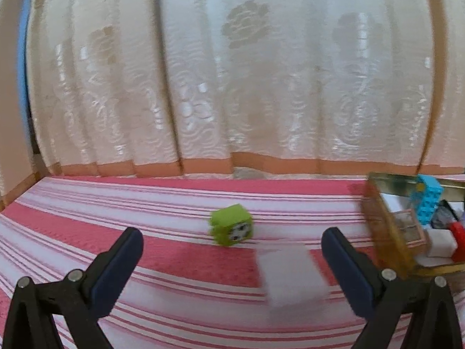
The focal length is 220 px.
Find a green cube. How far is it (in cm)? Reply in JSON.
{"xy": [231, 224], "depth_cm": 22.3}
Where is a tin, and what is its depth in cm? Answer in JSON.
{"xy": [378, 229], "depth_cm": 20.5}
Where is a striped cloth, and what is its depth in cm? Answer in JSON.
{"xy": [61, 233], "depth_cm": 22.9}
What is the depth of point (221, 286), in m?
0.181
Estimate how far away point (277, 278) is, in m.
0.161
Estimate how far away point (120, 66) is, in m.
0.289
